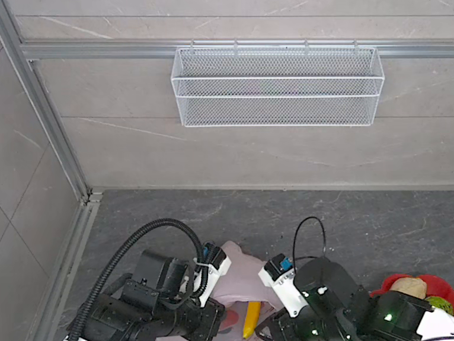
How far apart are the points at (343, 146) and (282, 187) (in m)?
0.208
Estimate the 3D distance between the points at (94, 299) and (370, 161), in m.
0.903
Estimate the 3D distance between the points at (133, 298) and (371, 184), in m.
0.886
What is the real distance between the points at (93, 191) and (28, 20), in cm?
48.3
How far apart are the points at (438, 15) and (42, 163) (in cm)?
96.1
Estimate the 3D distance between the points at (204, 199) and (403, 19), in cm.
66.9
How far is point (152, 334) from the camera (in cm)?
53.3
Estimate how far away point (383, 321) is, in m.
0.527
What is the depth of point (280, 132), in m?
1.127
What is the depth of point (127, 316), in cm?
50.0
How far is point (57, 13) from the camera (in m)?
0.882
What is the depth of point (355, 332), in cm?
55.1
